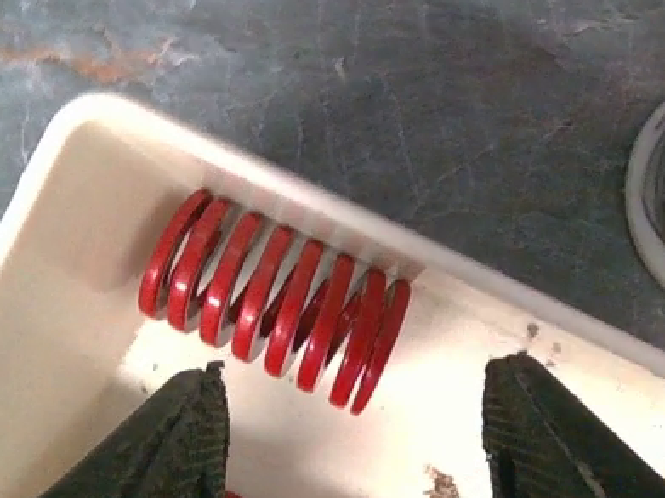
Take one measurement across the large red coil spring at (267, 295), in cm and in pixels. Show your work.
Real span: about 5.0 cm
Edge pixels: (155, 245), (390, 352)
Apparent span = sqrt((390 - 155)^2 + (352 - 245)^2) = 258 px
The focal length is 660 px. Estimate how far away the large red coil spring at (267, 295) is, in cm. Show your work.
Depth = focal length * real span / apparent span = 660 * 5.0 / 258 = 12.8 cm
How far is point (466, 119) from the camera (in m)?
0.164
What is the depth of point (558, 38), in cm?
16.6
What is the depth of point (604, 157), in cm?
16.3
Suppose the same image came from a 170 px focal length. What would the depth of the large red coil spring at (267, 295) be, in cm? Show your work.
Depth = focal length * real span / apparent span = 170 * 5.0 / 258 = 3.3 cm
